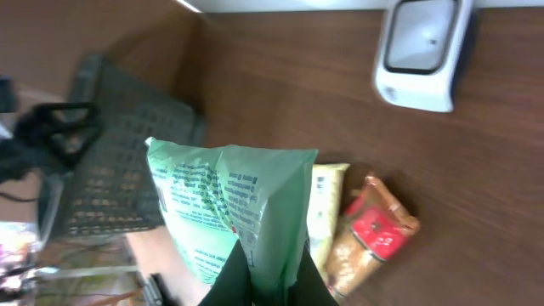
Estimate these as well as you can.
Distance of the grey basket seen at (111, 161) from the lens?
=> about 23.4 in
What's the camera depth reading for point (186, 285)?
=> about 25.4 in
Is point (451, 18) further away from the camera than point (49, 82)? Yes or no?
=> no
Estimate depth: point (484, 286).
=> about 11.2 in
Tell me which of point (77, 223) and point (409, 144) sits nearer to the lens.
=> point (409, 144)
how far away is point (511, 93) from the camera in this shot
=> about 12.1 in
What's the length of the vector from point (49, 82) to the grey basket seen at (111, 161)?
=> about 13.7 in
